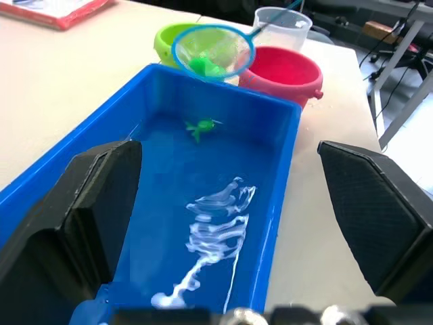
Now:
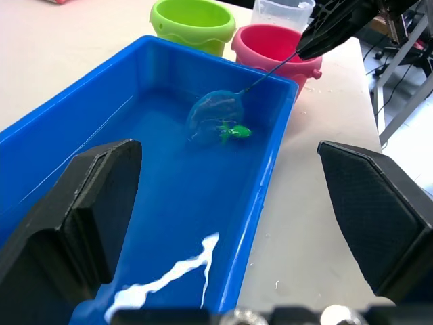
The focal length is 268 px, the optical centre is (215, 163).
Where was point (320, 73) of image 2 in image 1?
[321, 93]
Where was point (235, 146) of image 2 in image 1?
[243, 168]
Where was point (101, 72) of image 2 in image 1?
[113, 105]
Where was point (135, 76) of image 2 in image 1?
[143, 104]
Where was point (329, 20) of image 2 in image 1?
moved
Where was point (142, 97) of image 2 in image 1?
[150, 122]
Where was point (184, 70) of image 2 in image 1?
[189, 95]
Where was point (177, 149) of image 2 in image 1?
[187, 173]
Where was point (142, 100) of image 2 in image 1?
[150, 125]
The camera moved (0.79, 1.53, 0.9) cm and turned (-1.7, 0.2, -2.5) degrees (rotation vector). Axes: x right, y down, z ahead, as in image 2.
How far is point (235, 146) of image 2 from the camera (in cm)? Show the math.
Match in image 1: (243, 168)
Lens distortion: small
Without the rotation = (243, 168) rotated by (1.7, -0.2, 2.5) degrees = (242, 161)
Parallax in y = 161 − 146 = 15 px
Pixels from centre = 161 − 163 = -2 px
Depth = (focal length × move down − pixels from centre × move ahead) / parallax = (268 × 1.53 − (-2) × 0.9) / 15 = (410.04 − (-1.8)) / 15 = 411.84 / 15 = 27.5 cm
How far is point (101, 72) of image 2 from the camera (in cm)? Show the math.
Match in image 1: (113, 105)
Lens distortion: small
Without the rotation = (113, 105) rotated by (1.7, -0.2, 2.5) degrees = (114, 92)
Parallax in y = 92 − 72 = 20 px
Pixels from centre = 92 − 163 = -71 px
Depth = (focal length × move down − pixels from centre × move ahead) / parallax = (268 × 1.53 − (-71) × 0.9) / 20 = (410.04 − (-63.9)) / 20 = 473.94 / 20 = 23.7 cm
